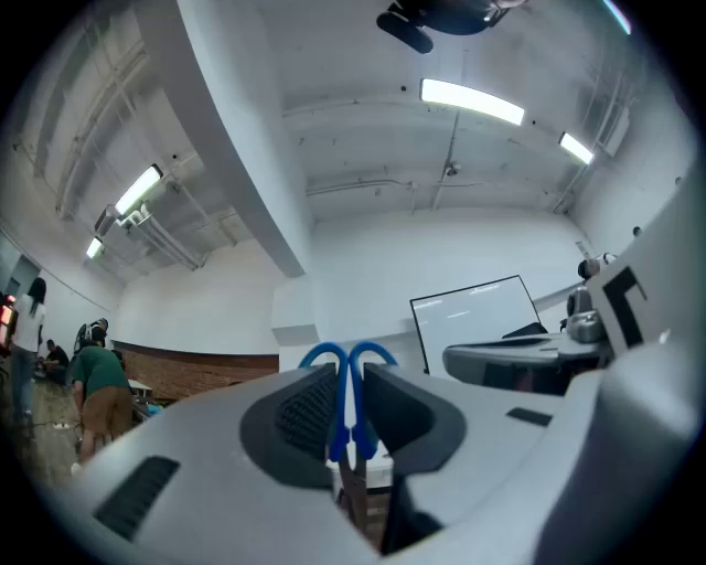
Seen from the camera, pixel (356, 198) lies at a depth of 2.01 metres.
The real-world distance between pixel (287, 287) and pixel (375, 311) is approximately 0.87 metres.
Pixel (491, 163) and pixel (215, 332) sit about 4.12 metres from each other.
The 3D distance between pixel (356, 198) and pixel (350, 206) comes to 0.16 metres.
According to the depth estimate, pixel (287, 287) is 1.54 metres from the camera.
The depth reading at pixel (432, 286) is 1.61 metres.
